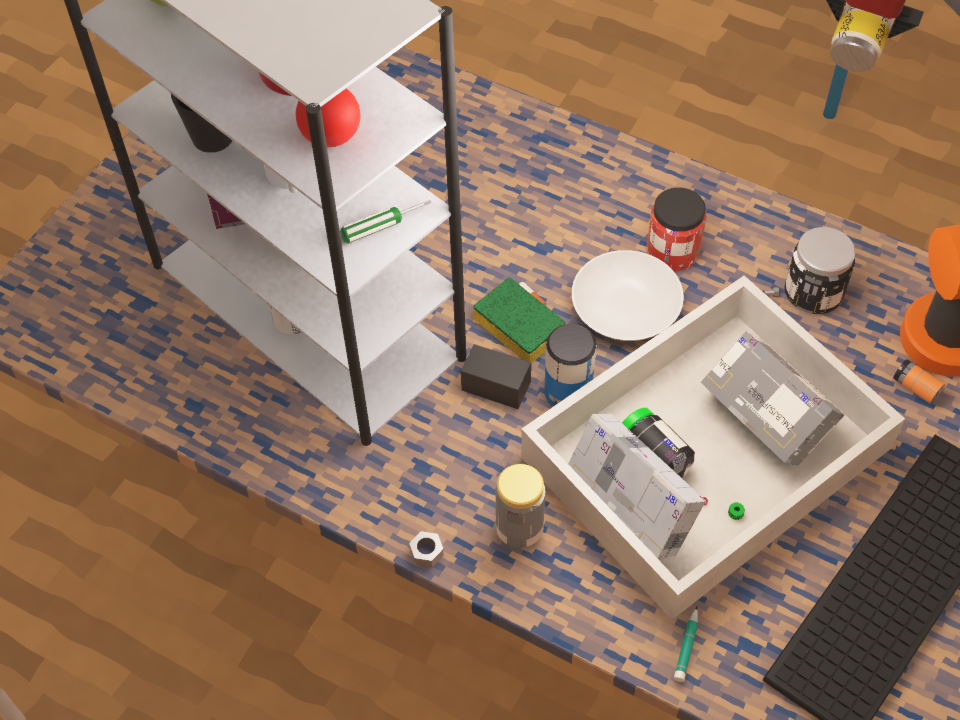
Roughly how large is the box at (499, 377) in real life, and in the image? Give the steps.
Physical size ≈ 9.3 cm
Edges: (463, 365), (527, 387)
Size in the image = √((527 - 463)² + (387 - 365)²) = 68 px
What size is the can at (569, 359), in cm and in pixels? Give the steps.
Physical size ≈ 9.9 cm
Edges: (568, 396), (571, 324)
Size in the image = √((571 - 568)² + (396 - 324)²) = 72 px
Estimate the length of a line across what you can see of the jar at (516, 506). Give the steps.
Physical size ≈ 5.9 cm
Edges: (496, 506), (544, 506)
Size in the image = 544 - 496 = 48 px
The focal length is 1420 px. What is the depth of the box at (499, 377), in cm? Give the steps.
Distance from the camera = focal length × physical size / size in the image = 1420 × 9.3 / 68 = 194.2 cm
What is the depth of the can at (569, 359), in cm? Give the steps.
Distance from the camera = focal length × physical size / size in the image = 1420 × 9.9 / 72 = 195.2 cm
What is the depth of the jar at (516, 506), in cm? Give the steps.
Distance from the camera = focal length × physical size / size in the image = 1420 × 5.9 / 48 = 174.5 cm
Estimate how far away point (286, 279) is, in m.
1.883
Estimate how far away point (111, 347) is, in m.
2.027
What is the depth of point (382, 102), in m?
1.621
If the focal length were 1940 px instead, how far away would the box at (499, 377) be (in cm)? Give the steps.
Distance from the camera = focal length × physical size / size in the image = 1940 × 9.3 / 68 = 265.3 cm
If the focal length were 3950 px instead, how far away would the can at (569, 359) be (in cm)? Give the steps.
Distance from the camera = focal length × physical size / size in the image = 3950 × 9.9 / 72 = 543.1 cm
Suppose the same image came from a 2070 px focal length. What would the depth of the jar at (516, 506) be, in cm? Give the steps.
Distance from the camera = focal length × physical size / size in the image = 2070 × 5.9 / 48 = 254.4 cm
